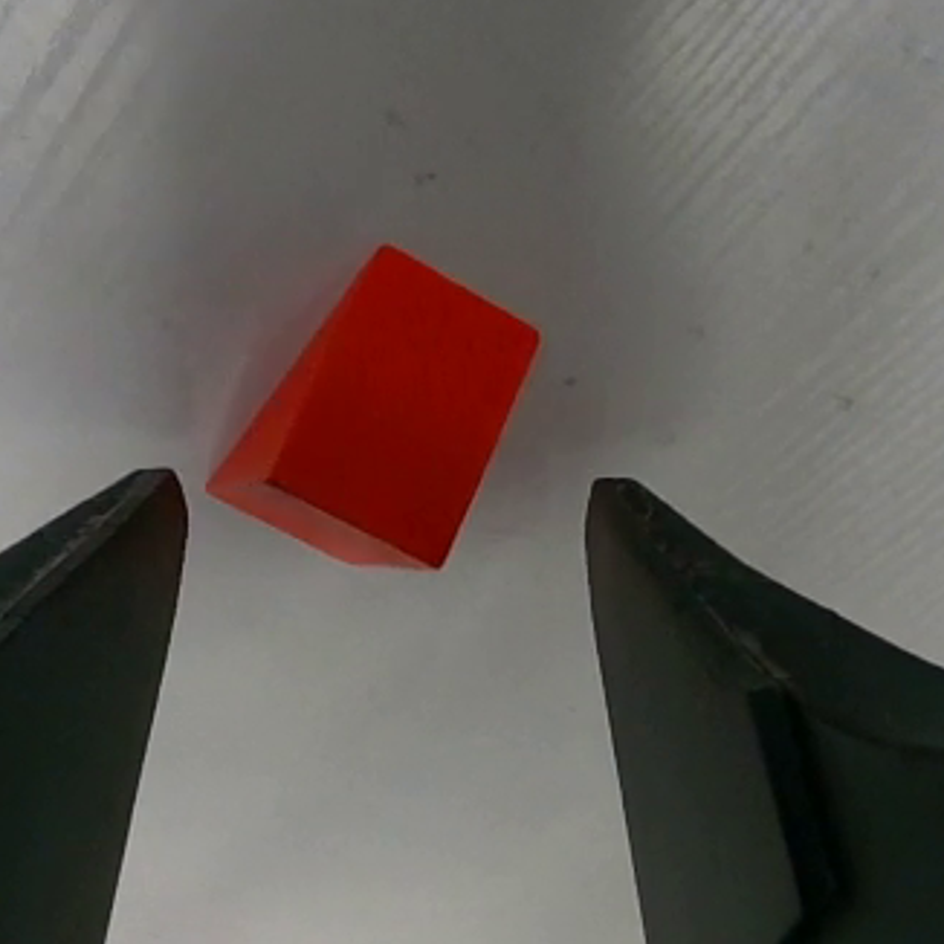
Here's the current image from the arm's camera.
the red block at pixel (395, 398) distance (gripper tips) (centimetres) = 2.2
